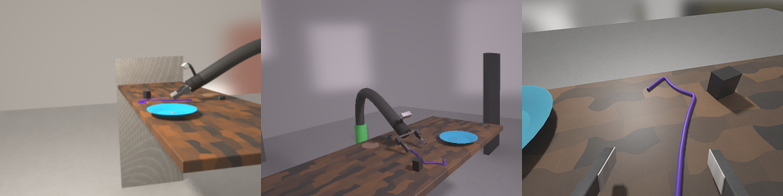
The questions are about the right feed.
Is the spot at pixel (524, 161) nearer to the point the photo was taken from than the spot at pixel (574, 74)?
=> yes
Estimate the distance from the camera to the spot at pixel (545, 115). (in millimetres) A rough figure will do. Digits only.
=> 202
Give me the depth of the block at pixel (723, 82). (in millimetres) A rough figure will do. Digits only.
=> 186
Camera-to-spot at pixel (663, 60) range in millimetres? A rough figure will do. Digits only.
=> 2161
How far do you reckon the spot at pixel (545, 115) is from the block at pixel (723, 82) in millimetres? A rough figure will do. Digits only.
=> 265
